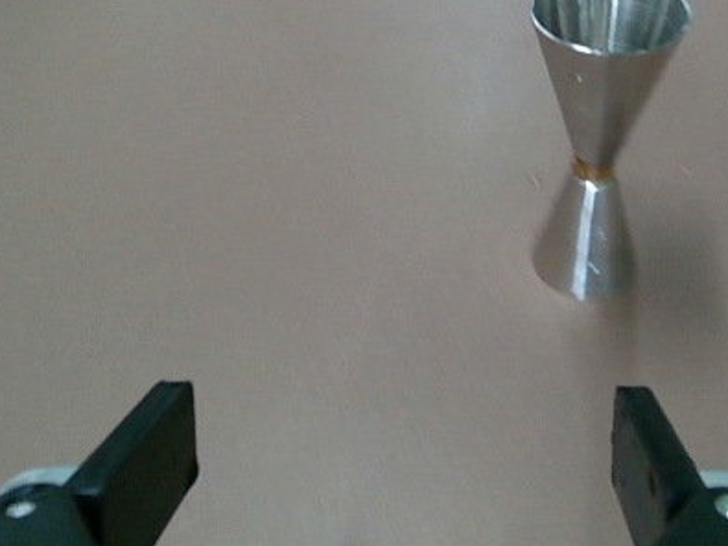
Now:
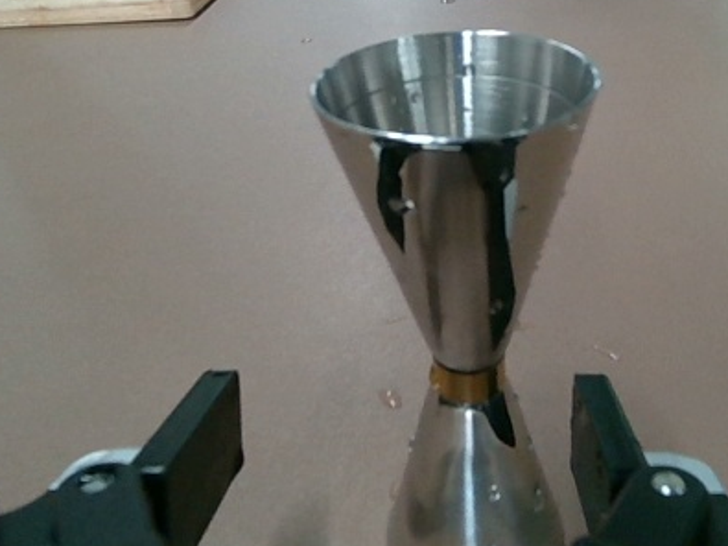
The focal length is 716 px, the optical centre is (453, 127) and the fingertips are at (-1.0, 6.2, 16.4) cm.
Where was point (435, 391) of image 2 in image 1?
[575, 171]
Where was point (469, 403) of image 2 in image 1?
[593, 182]
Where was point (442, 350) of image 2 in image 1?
[579, 150]
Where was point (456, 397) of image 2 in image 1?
[585, 177]
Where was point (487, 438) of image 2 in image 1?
[602, 204]
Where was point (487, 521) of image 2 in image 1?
[596, 248]
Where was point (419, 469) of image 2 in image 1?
[555, 217]
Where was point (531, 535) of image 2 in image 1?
[618, 260]
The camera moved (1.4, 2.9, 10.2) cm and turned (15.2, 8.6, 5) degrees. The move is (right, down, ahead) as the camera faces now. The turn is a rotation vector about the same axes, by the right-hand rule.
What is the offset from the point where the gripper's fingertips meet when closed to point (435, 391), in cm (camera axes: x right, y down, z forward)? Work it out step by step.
Same point in image 1: (575, 171)
Lens distortion: small
Without the rotation = (575, 171) rotated by (-15.2, -8.6, -5) degrees = (481, 361)
Shift in x = 481 − 435 = 46 px
Pixels from centre = 481 − 453 = 28 px
Depth = (focal length × move right − pixels from centre × move ahead) ÷ shift = (716 × 1.4 − 28 × 10.2) ÷ 46 = (1002.4 − 285.6) ÷ 46 = 716.8 ÷ 46 = 15.6 cm
Right of the camera = (x − centre x) × depth ÷ focal length = (435 − 453) × 15.6 ÷ 716 = -0.4 cm
Down from the camera = (y − centre y) × depth ÷ focal length = (391 − 127) × 15.6 ÷ 716 = 5.8 cm
Offset = (right, down, depth) − fingertips = (-0.4, 5.8, 15.6) − (-1.0, 6.2, 16.4) = (0.6, -0.4, -0.8) cm
Between the fingers? yes
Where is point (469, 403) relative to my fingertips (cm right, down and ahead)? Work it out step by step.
Same point in image 1: (593, 182)
Lens distortion: small, but the point shifts too little to triangulate reliably
Depth by eye ≈ 14.5 cm
Right of the camera = (x − centre x) × depth ÷ focal length = (469 − 453) × 14.5 ÷ 716 = 0.3 cm
Down from the camera = (y − centre y) × depth ÷ focal length = (403 − 127) × 14.5 ÷ 716 = 5.6 cm
Offset = (right, down, depth) − fingertips = (0.3, 5.6, 14.5) − (-1.0, 6.2, 16.4) = (1.3, -0.6, -1.9) cm
Between the fingers? yes
